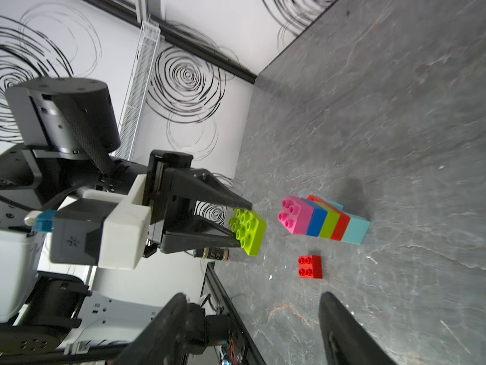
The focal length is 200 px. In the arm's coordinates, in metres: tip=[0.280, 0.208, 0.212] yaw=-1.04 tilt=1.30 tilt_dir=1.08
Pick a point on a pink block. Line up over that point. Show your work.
Pink block: pixel (294, 215)
Where the gripper would land: (462, 301)
Gap right in the picture: about -0.075 m
Gap up in the picture: about 0.078 m
Picture right, in the arm's axes = (cos(yaw), sin(yaw)) = (cos(-1.04), sin(-1.04)) = (0.506, -0.862)
Picture up, in the arm's axes = (-sin(yaw), cos(yaw)) = (0.862, 0.506)
Move = gap right * picture right + gap up * picture up = -0.075 * (0.506, -0.862) + 0.078 * (0.862, 0.506) = (0.029, 0.104) m
Target = tip + move = (0.280, 0.208) + (0.029, 0.104) = (0.309, 0.312) m
Length of the move = sqrt(0.029^2 + 0.104^2) = 0.108 m
Lined up before the move (within 0.02 m)? 0.108 >= 0.02, so no
